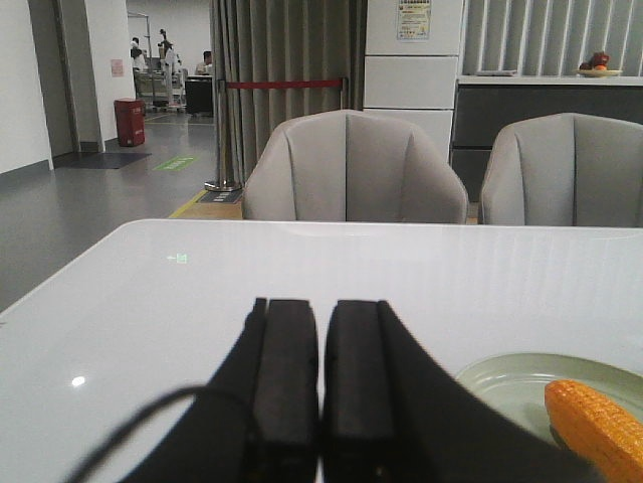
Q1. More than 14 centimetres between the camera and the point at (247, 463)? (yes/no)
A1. No

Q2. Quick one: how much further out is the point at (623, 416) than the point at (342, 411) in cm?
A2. 25

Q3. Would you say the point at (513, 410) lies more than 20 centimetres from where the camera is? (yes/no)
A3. Yes

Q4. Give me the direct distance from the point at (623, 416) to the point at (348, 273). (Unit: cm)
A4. 39

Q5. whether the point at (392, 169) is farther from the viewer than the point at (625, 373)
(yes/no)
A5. Yes

